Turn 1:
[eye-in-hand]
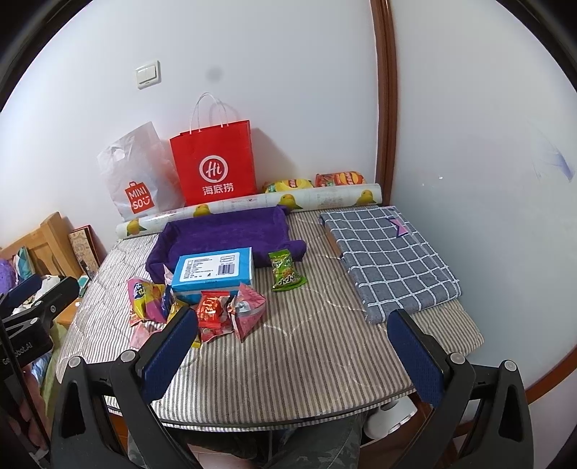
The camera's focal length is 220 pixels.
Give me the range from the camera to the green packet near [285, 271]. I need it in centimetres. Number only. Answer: 39.8
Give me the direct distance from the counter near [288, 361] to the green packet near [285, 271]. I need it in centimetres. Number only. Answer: 16.0
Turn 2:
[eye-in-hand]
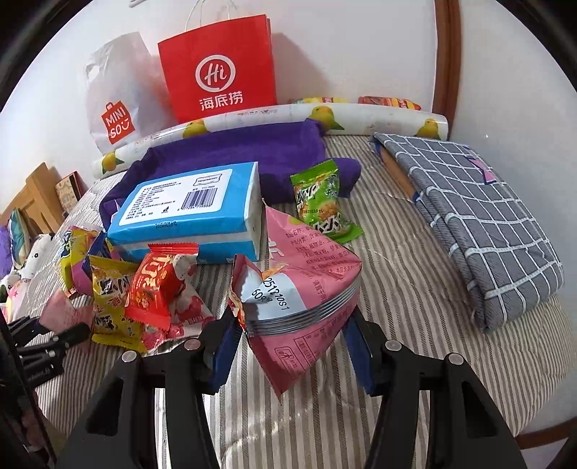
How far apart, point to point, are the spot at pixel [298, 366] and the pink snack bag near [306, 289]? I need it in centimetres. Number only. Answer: 4.1
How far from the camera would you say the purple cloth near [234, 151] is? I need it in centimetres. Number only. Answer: 36.1
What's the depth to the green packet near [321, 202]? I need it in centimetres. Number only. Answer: 18.0
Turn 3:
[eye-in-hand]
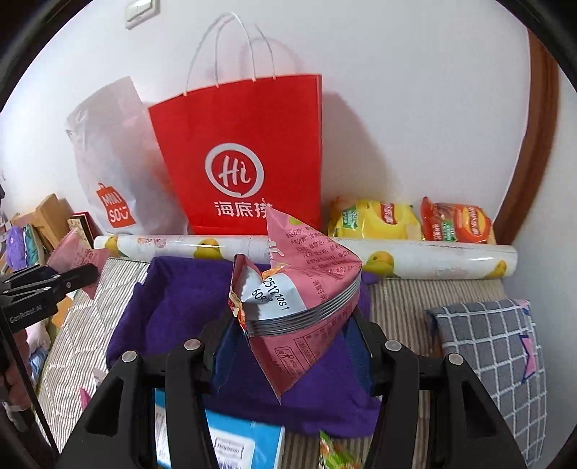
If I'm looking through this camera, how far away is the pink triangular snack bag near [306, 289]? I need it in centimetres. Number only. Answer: 8.6
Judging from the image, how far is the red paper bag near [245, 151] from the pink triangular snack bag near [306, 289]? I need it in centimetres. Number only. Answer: 22.0
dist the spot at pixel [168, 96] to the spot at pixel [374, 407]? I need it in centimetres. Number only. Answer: 55.7
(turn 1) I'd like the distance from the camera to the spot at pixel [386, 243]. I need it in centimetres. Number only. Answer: 47.8
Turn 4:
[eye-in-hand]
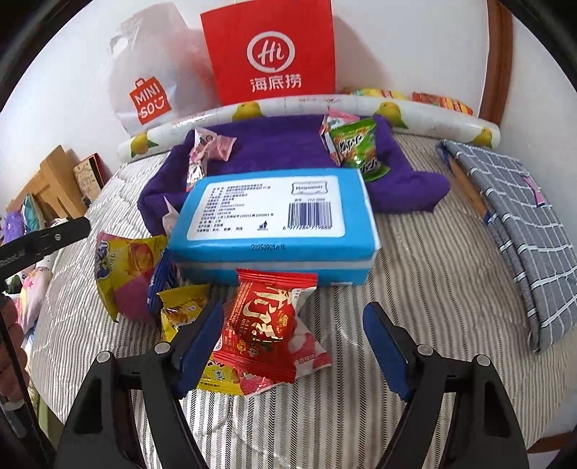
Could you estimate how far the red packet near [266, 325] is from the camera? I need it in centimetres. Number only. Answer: 12.0
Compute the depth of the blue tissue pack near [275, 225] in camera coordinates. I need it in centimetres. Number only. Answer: 14.9
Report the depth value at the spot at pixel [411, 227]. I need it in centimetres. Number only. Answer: 21.2
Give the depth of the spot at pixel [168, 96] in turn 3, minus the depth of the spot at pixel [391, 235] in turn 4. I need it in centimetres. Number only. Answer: 8.8
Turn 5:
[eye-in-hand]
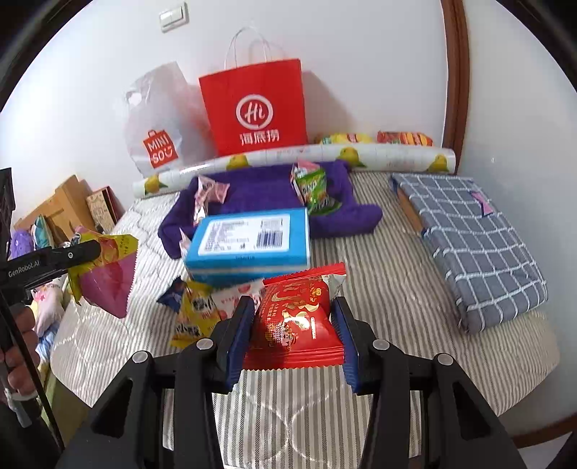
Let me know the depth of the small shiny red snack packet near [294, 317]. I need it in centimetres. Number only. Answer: 10.1
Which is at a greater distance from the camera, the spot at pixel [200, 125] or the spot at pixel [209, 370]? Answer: spot at pixel [200, 125]
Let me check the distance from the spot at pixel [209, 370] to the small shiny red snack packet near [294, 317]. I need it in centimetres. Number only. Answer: 4.7
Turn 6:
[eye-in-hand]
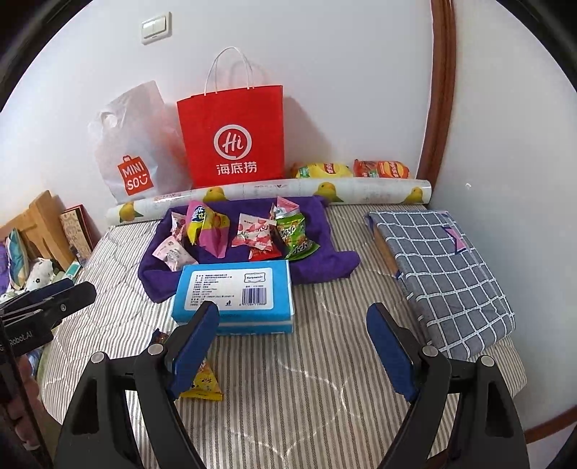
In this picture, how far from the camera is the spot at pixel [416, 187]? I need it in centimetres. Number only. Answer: 49.0
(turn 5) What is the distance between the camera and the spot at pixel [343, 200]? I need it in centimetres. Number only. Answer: 37.4
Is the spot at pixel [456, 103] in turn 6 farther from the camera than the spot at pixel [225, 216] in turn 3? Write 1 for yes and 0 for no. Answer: 1
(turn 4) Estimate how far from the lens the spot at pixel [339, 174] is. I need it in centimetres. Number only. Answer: 17.7
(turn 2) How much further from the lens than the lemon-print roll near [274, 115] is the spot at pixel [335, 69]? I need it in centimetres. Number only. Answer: 6.0
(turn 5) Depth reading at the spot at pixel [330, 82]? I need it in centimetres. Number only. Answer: 47.0
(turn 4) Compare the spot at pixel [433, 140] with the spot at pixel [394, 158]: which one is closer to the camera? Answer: spot at pixel [394, 158]
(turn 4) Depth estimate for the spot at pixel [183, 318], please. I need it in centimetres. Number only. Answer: 11.5
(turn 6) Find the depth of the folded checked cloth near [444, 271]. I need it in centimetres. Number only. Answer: 32.9
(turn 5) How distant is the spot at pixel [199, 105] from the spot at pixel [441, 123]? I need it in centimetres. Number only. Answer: 71.6
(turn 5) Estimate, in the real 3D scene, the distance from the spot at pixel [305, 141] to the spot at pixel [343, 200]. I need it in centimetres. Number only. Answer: 21.1
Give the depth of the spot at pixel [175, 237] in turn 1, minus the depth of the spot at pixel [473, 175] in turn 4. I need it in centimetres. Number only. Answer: 35.2
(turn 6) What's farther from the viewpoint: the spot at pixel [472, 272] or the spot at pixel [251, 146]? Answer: spot at pixel [251, 146]
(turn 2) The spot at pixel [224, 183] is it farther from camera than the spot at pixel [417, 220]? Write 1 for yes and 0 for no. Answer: 0
